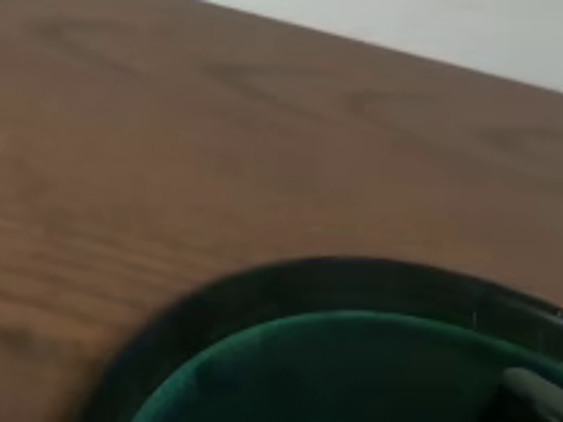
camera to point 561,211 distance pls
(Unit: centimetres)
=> Estimated at 57.3 centimetres.
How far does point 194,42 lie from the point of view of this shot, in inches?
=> The depth is 22.2 inches.
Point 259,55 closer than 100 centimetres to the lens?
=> Yes.
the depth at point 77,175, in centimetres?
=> It's about 40.4 centimetres away.
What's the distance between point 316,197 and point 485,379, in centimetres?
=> Estimated: 12.5 centimetres.
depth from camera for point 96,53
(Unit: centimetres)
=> About 50.1 centimetres from the camera.
